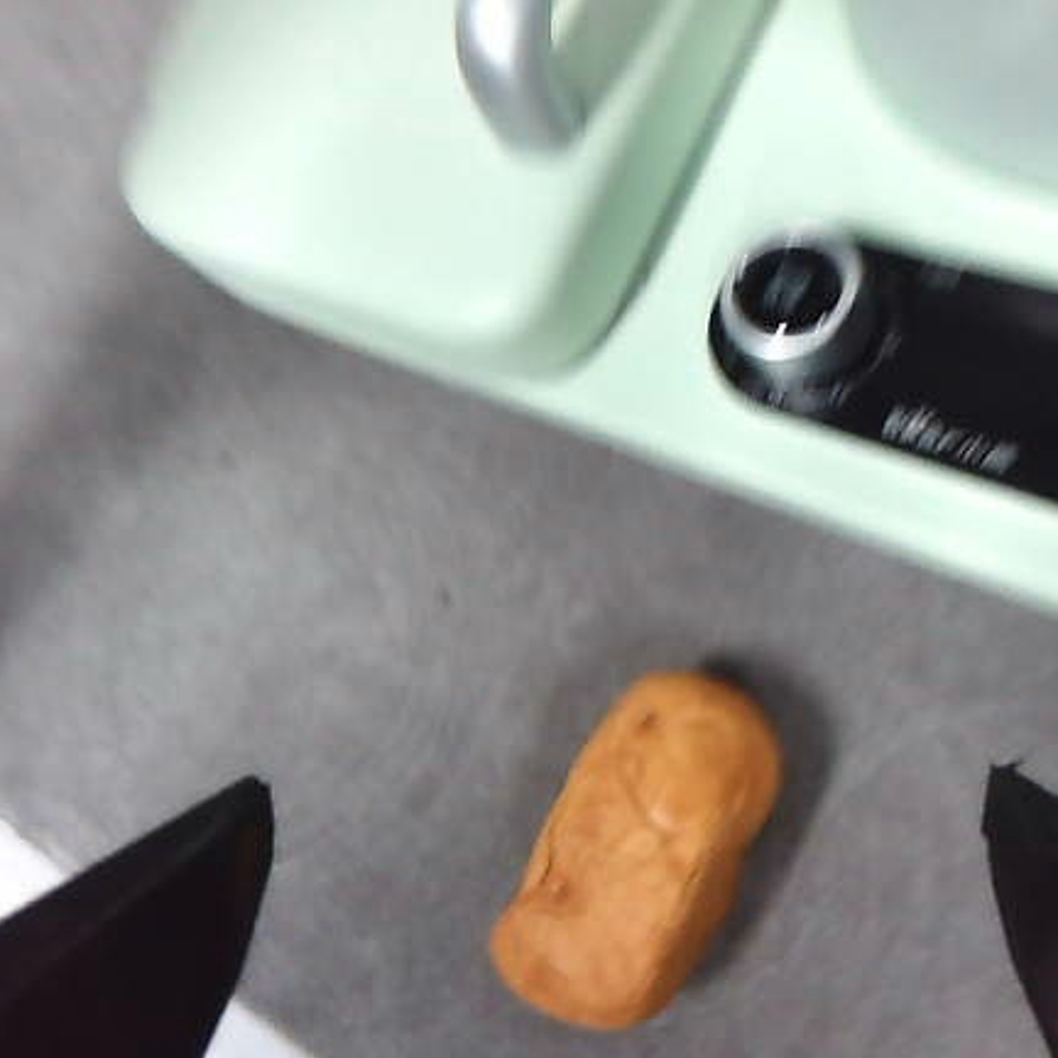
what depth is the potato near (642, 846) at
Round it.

26cm, roughly.

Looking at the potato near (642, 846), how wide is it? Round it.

5cm

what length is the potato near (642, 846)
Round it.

It's 9cm long.

